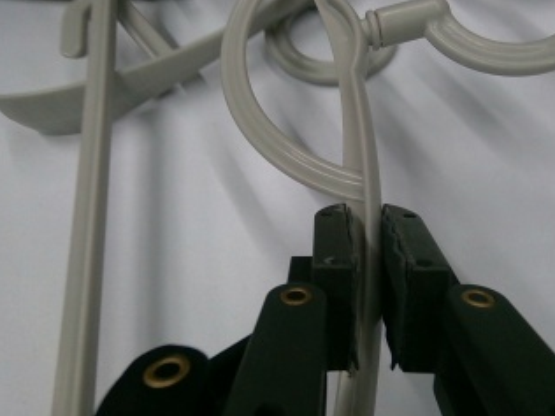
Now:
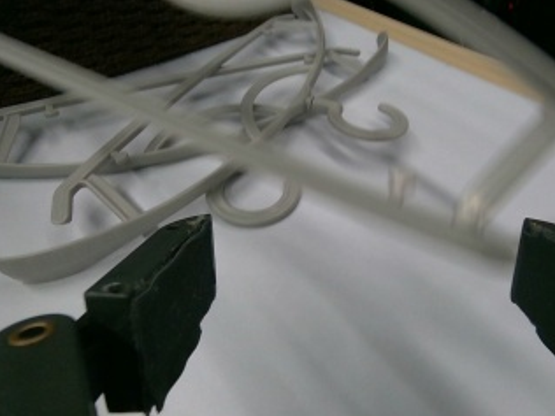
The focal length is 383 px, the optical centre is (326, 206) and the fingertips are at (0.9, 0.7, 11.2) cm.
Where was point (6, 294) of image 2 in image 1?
[19, 144]
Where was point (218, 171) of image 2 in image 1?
out of view
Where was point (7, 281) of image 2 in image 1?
[20, 130]
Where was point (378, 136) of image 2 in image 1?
out of view
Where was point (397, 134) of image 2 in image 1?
out of view
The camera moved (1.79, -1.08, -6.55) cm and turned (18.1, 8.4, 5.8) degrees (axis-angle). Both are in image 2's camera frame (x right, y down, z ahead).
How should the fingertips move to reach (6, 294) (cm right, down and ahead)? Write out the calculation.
Same point in image 1: (19, 144)
Lens distortion: small
Without the rotation = (19, 144) rotated by (-18.1, -8.4, -5.8) degrees = (-90, 306)
Shift in x = -90 − 6 = -96 px
Pixels from centre = -90 − 326 = -416 px
Depth = (focal length × move right − pixels from centre × move ahead) / shift = (383 × 1.79 − (-416) × (-6.55)) / (-96) = (685.57 − 2724.8) / (-96) = -2039.23 / (-96) = 21.2 cm
Right of the camera ≈ -17.9 cm
Down from the camera ≈ 4.9 cm
From the fingertips = (right, down, depth) − fingertips = (-17.9, 4.9, 21.2) − (0.9, 0.7, 11.2) = (-18.8, 4.2, 10.0) cm
Would the fingertips close on that exact spot? no
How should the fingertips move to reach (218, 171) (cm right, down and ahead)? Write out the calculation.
Same point in image 1: out of view, so can't triangulate
Depth ≈ 26.9 cm
Right of the camera = (x − centre x) × depth / focal length = (218 − 326) × 26.9 / 383 = -7.6 cm
Down from the camera = (y − centre y) × depth / focal length = (171 − 206) × 26.9 / 383 = -2.5 cm
From the fingertips = (right, down, depth) − fingertips = (-7.6, -2.5, 26.9) − (0.9, 0.7, 11.2) = (-8.5, -3.2, 15.7) cm
Would the fingertips close on that exact spot? no
